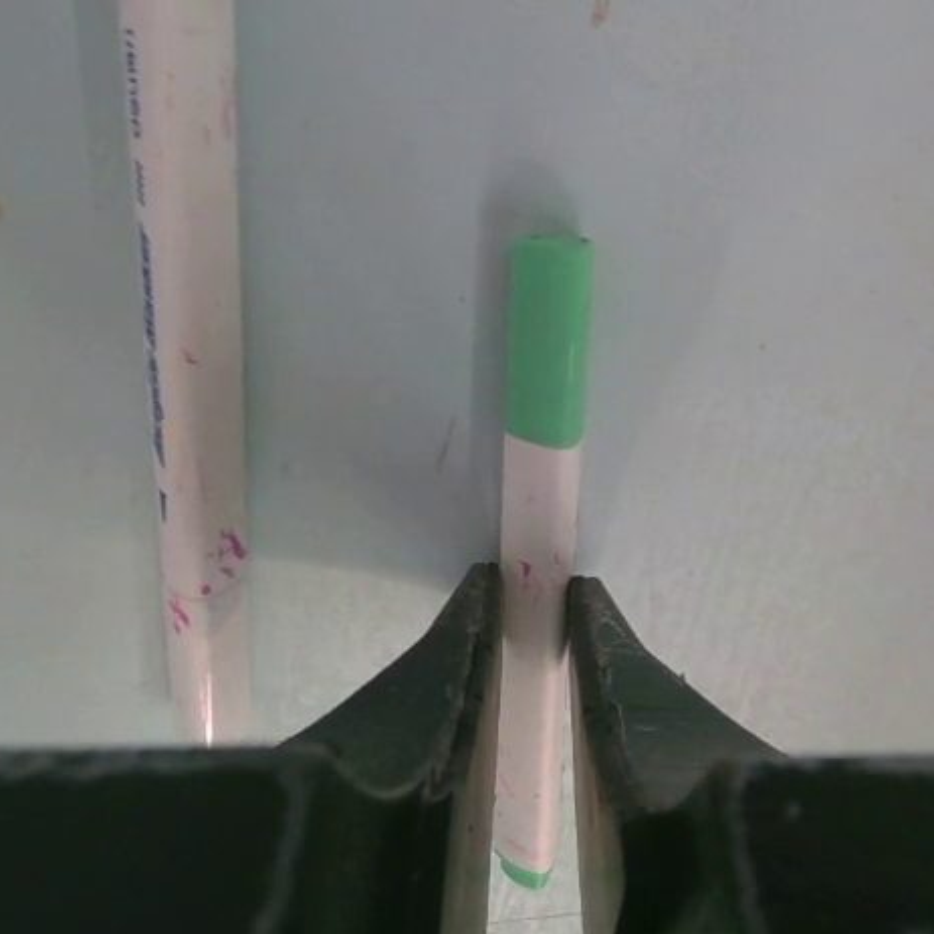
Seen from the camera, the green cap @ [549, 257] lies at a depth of 125 mm.
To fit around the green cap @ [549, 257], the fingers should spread 12 mm.
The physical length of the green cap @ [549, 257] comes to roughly 32 mm.
